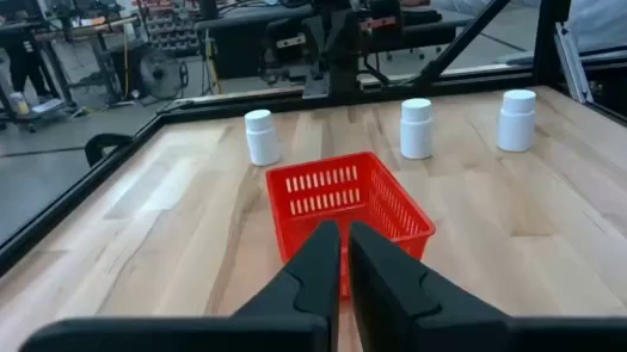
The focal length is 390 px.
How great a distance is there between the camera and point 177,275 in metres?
0.373

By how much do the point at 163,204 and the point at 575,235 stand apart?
1.487ft

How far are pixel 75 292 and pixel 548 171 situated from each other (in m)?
0.518

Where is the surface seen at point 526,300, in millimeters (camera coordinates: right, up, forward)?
(168, -98, 308)

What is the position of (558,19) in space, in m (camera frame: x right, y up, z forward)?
(0.422, 0.270, 0.662)

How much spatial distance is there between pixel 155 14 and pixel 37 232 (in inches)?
152.82

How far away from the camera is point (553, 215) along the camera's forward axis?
0.380 metres

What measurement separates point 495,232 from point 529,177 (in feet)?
0.365

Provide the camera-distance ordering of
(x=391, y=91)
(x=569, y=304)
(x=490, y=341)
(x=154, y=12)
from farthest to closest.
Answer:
1. (x=154, y=12)
2. (x=391, y=91)
3. (x=569, y=304)
4. (x=490, y=341)

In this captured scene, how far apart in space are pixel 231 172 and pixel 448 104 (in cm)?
39.4

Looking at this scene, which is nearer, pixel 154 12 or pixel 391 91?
pixel 391 91

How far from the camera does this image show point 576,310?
29.4 cm

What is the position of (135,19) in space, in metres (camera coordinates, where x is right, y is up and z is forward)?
(-1.642, 1.442, 3.490)

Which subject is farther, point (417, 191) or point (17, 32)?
point (17, 32)

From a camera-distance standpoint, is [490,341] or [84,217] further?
[84,217]

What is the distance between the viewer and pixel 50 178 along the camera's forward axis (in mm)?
2422

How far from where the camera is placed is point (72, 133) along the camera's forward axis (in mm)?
3106

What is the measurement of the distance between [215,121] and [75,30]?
337.2 cm

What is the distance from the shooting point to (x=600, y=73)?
0.705 metres

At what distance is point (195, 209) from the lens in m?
0.474

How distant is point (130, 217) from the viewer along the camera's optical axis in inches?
18.64

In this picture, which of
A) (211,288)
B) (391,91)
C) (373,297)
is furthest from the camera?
(391,91)

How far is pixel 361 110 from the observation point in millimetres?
697
